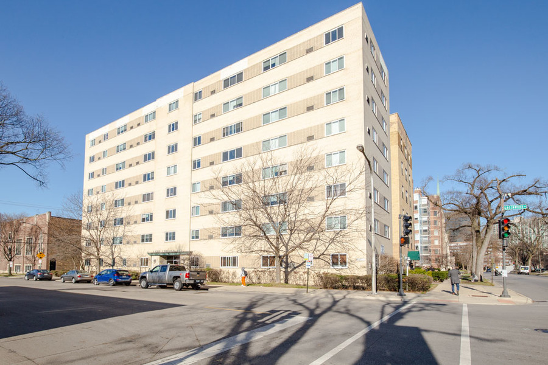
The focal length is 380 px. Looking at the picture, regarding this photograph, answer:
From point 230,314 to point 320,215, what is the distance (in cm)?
1845

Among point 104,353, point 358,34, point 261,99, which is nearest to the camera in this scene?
point 104,353

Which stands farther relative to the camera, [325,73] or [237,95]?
[237,95]

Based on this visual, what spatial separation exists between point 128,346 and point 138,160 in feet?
153

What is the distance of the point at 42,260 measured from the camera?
2574 inches

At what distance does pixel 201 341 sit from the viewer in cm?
935

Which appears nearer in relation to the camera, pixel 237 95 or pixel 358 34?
pixel 358 34

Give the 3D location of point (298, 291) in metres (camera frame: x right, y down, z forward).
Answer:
(1.60, 7.05, 24.66)

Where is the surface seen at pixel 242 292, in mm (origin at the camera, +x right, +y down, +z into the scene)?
(-2085, 7209, 24812)

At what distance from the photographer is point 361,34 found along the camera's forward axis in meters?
32.1

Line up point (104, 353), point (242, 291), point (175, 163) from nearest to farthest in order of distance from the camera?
point (104, 353)
point (242, 291)
point (175, 163)

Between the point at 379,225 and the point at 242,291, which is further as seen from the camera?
the point at 379,225

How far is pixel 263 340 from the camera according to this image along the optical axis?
9352 millimetres

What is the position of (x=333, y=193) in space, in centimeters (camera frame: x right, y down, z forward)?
(476, 90, 3047)

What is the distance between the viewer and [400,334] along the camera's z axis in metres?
10.1

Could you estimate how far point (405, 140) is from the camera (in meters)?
61.7

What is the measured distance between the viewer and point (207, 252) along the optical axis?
4066 centimetres

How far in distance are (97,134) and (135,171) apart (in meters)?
14.7

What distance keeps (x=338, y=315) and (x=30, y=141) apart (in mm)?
16831

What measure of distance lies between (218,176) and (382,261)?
1855 cm

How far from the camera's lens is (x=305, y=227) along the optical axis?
3047 centimetres

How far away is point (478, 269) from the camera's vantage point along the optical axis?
36.6 meters

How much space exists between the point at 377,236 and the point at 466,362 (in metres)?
27.1
